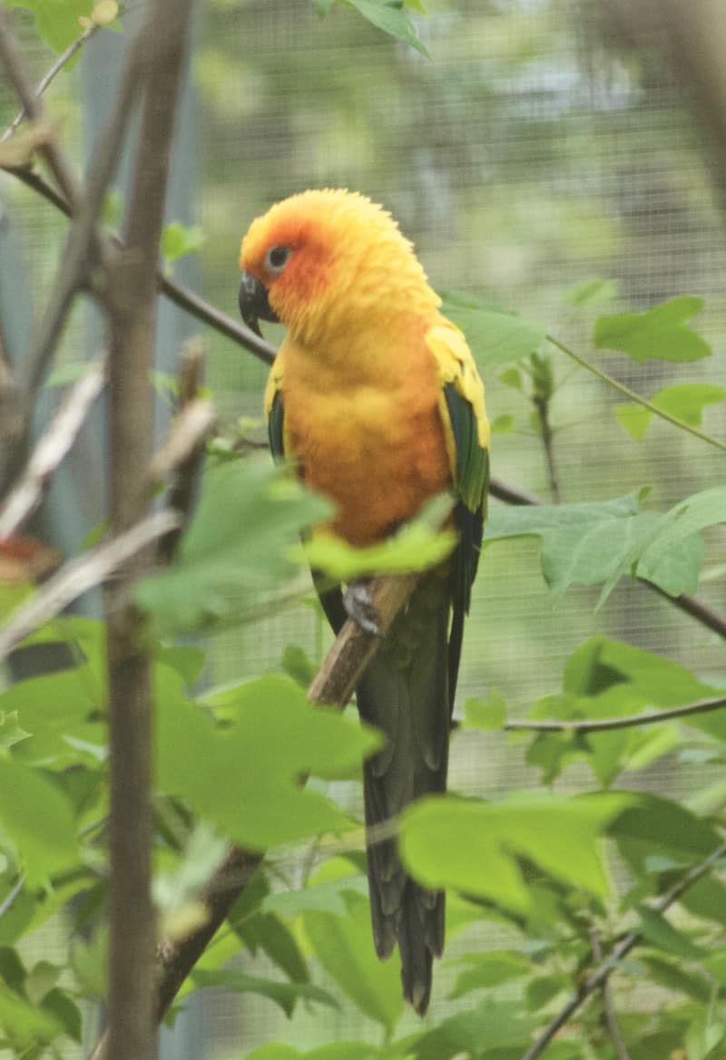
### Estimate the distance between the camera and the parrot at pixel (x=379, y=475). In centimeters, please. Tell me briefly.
Approximately 60.6 cm.

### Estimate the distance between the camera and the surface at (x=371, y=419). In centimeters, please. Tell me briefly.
Approximately 60.3 cm.

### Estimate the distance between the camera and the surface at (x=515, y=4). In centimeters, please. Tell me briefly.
Approximately 72.7 cm.

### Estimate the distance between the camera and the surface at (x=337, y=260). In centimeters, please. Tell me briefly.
Approximately 62.6 cm.

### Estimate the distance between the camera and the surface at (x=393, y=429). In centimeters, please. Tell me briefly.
Approximately 60.4 cm.

